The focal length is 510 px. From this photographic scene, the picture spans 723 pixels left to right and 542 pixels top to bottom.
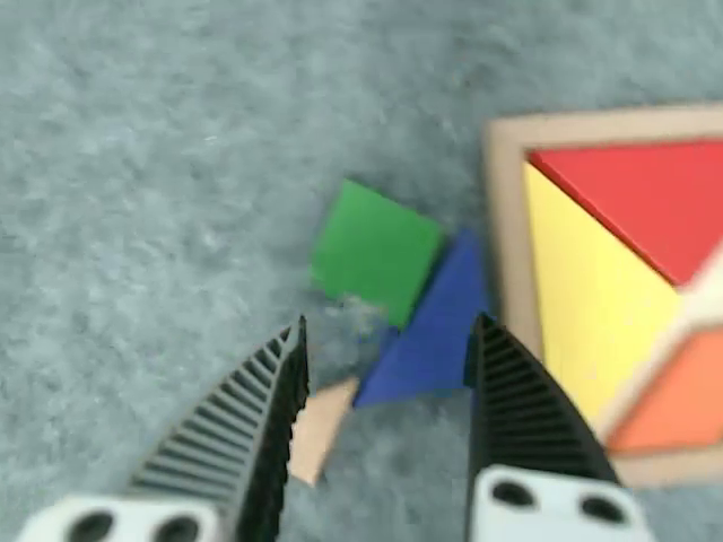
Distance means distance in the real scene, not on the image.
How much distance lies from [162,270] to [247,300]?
2.9 centimetres

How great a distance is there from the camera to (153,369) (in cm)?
16.4

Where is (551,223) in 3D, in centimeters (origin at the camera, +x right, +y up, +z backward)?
(6.2, 1.7, -16.6)

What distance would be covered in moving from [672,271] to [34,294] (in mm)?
206

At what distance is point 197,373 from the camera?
0.542ft

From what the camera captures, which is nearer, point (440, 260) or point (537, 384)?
point (537, 384)

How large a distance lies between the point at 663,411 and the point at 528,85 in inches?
4.70

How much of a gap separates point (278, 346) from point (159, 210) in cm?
7.6

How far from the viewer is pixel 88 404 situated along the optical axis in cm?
16.2

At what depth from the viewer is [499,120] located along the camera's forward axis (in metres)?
0.167

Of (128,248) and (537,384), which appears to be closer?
(537,384)

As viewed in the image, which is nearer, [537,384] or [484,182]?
[537,384]

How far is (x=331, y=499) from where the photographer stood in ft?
0.548

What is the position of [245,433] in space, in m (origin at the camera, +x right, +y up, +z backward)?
(-0.020, -0.028, -0.090)

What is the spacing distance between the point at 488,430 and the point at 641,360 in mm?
111

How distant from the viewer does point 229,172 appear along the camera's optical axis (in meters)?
0.167

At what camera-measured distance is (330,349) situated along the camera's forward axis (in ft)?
0.552

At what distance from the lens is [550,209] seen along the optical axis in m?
0.166

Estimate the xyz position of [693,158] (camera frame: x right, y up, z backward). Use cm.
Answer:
(11.1, 3.8, -17.0)

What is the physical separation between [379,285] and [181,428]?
0.082 meters

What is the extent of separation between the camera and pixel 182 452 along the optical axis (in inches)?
3.37
